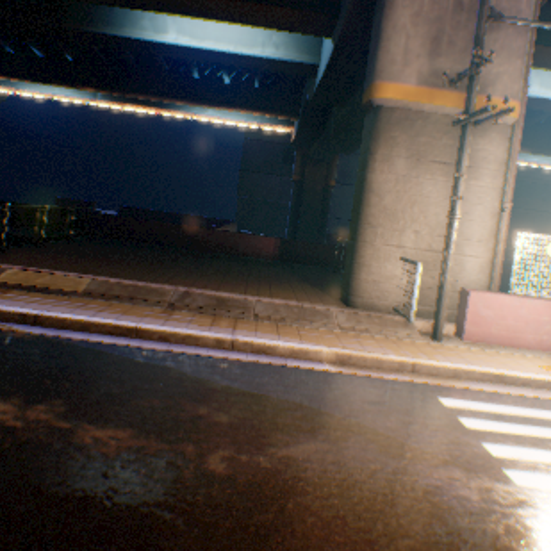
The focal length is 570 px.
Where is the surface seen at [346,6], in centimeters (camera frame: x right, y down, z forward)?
(183, -694, 1412)

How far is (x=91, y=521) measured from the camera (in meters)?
3.93

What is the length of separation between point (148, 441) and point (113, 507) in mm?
1159

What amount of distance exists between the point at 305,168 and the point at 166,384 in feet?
121

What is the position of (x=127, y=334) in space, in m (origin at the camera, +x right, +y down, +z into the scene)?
(-2.26, 0.87, 8.82)

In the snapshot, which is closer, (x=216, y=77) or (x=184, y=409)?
(x=184, y=409)

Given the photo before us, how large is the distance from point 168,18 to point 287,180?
33382 mm

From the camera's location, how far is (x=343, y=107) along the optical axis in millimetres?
24169

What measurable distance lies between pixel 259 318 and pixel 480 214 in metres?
5.49

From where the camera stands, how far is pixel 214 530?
159 inches

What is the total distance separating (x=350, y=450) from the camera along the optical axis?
5722mm

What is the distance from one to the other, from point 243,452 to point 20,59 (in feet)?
108

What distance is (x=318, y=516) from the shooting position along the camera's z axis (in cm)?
440

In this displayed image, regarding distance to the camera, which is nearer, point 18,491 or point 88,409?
point 18,491

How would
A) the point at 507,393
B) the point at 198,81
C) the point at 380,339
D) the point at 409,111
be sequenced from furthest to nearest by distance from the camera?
the point at 198,81, the point at 409,111, the point at 380,339, the point at 507,393

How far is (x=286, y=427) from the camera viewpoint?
20.0 feet

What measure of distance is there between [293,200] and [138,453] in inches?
1525

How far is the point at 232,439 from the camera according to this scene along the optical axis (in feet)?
18.3

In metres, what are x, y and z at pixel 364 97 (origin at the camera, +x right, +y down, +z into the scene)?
(2.06, -4.16, 12.91)

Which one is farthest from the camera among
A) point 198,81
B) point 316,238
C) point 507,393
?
point 316,238

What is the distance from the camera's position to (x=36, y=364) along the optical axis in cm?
700

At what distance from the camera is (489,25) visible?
11871 millimetres

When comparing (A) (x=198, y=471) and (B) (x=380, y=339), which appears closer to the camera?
(A) (x=198, y=471)
